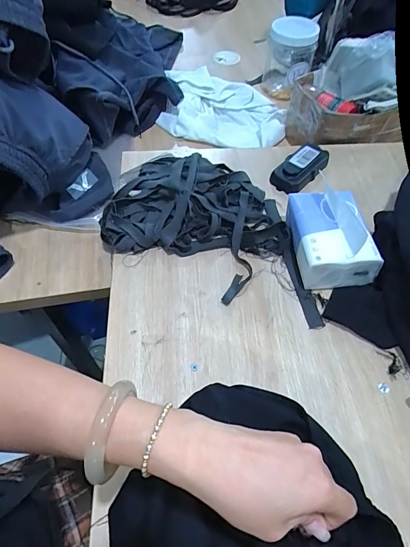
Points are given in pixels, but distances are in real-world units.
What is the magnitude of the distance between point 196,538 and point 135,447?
0.417 feet

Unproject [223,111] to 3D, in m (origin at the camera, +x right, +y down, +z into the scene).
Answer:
(0.036, -0.318, 0.725)

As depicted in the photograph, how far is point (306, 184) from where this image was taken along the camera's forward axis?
1.853ft

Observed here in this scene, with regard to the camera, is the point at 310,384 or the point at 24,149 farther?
the point at 24,149

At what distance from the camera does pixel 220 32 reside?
0.977 metres

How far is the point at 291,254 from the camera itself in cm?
48.2

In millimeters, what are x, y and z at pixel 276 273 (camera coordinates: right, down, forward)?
(92, 0, 475)

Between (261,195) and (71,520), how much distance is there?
43.8 centimetres

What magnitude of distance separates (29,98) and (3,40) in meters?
0.070

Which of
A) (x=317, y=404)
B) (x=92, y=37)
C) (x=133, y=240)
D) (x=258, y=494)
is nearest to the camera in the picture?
(x=258, y=494)

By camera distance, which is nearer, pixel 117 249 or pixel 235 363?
pixel 235 363

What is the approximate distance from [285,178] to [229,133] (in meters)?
0.218

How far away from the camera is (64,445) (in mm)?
245

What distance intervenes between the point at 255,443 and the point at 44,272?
0.393 meters

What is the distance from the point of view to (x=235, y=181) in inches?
19.87

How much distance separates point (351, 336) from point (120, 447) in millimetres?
299

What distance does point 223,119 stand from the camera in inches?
28.59

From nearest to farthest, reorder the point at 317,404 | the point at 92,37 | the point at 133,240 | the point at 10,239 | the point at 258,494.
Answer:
1. the point at 258,494
2. the point at 317,404
3. the point at 133,240
4. the point at 10,239
5. the point at 92,37

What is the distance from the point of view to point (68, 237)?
21.86 inches

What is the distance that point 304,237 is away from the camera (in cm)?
44.1

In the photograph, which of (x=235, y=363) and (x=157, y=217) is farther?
(x=157, y=217)

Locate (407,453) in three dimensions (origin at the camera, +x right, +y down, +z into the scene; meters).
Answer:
(0.200, 0.178, 0.363)

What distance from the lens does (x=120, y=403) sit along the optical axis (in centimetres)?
25.6
